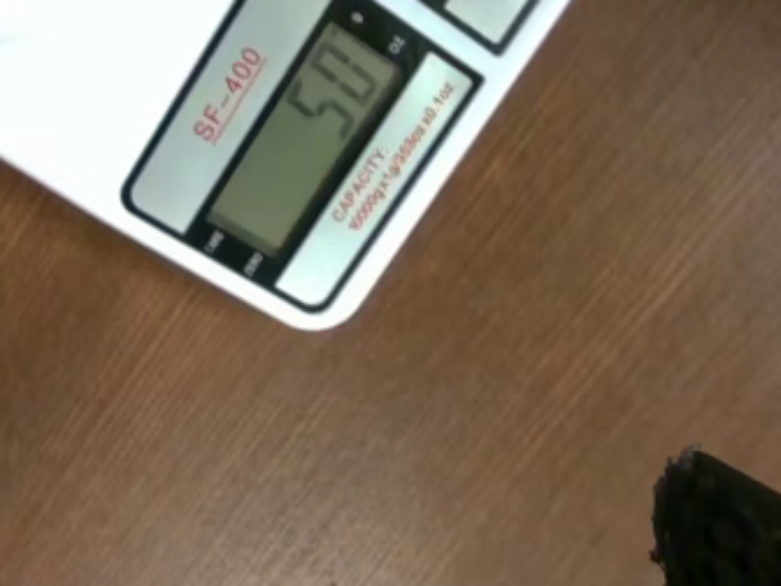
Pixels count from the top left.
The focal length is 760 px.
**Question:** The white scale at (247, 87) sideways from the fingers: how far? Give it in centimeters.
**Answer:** left: 1.5 cm

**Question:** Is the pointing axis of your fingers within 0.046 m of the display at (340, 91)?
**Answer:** yes

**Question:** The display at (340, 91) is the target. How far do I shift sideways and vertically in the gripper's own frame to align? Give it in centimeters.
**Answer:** right: 0.6 cm / up: 2.4 cm

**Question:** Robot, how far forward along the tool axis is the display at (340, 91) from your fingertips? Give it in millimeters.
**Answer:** 93 mm

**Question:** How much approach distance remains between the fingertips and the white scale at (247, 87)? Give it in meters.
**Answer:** 0.091 m

